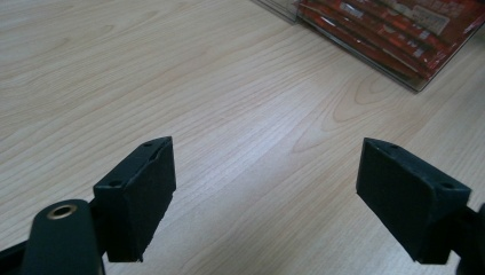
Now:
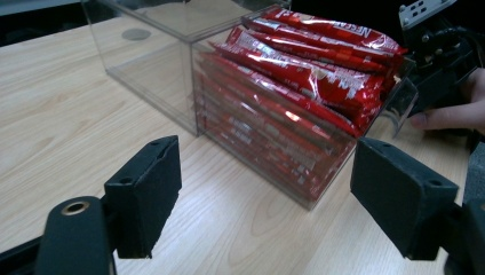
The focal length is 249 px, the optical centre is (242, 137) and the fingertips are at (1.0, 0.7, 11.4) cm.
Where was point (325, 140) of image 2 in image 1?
out of view
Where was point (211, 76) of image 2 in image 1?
out of view
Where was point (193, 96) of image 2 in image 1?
out of view
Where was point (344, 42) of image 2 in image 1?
out of view
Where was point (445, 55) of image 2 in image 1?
out of view
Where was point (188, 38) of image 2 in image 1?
out of view
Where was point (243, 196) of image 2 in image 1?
[343, 74]
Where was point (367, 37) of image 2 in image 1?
out of view
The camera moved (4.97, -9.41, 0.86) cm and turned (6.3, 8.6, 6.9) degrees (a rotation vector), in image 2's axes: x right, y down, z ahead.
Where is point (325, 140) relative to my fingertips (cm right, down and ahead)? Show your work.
Same point in image 1: out of view, so can't triangulate
Depth ≈ 17.3 cm
Right of the camera = (x - centre x) · depth / focal length = (325 - 242) · 17.3 / 249 = 5.8 cm
Down from the camera = (y - centre y) · depth / focal length = (140 - 137) · 17.3 / 249 = 0.2 cm
Offset = (right, down, depth) - fingertips = (5.8, 0.2, 17.3) - (1.0, 0.7, 11.4) = (4.8, -0.5, 5.9) cm
Between the fingers? no
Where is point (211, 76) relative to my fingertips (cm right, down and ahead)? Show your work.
Same point in image 1: out of view, so can't triangulate
Depth ≈ 21.9 cm
Right of the camera = (x - centre x) · depth / focal length = (211 - 242) · 21.9 / 249 = -2.7 cm
Down from the camera = (y - centre y) · depth / focal length = (76 - 137) · 21.9 / 249 = -5.4 cm
Offset = (right, down, depth) - fingertips = (-2.7, -5.4, 21.9) - (1.0, 0.7, 11.4) = (-3.7, -6.1, 10.5) cm
Between the fingers? no
